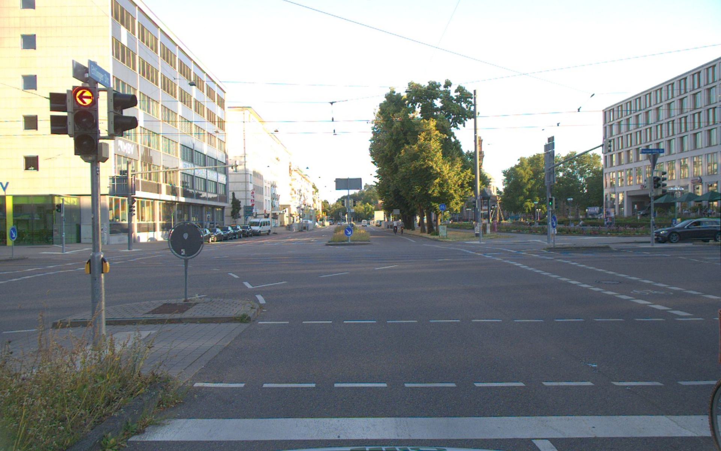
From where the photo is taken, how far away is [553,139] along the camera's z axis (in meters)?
43.3

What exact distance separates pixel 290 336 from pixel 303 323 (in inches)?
44.3

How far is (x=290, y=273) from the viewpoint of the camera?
18410mm

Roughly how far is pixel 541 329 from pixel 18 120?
54.9 meters

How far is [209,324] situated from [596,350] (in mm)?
5719

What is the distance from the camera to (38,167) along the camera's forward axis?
5680 centimetres

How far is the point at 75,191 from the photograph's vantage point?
52.3 meters

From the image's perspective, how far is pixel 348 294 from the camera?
43.8 ft

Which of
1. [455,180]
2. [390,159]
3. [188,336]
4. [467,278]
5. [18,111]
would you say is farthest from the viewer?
[390,159]

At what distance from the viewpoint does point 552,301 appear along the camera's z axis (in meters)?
12.1

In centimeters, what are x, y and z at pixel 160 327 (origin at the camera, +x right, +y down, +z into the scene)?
(-319, 156, 941)

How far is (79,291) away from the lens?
49.9 ft

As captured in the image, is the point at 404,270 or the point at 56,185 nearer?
the point at 404,270

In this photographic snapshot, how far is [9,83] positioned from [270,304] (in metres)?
51.4

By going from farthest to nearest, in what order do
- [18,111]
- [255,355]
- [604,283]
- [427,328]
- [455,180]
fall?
[455,180]
[18,111]
[604,283]
[427,328]
[255,355]

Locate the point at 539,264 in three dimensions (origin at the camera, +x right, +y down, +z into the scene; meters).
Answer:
(5.73, 1.35, 20.10)

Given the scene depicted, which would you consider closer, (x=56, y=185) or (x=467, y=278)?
(x=467, y=278)

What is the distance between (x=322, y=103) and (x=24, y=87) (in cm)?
4254

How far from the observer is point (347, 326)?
938cm

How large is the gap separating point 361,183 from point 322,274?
28.7 m

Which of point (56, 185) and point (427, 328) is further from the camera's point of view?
point (56, 185)

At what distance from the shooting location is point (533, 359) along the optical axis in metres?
7.12

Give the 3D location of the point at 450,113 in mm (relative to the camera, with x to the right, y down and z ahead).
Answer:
(9353, -11481, 67596)
